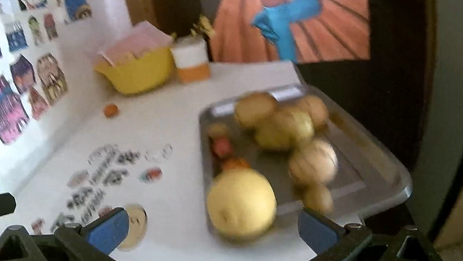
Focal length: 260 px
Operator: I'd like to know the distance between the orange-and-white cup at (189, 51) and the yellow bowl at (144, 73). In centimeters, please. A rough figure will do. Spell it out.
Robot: Eleven centimetres.
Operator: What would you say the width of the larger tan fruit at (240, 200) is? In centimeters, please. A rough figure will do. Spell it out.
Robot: Five centimetres.
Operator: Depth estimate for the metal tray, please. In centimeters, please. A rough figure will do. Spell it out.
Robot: Twenty-three centimetres.
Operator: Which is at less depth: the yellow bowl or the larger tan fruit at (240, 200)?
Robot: The larger tan fruit.
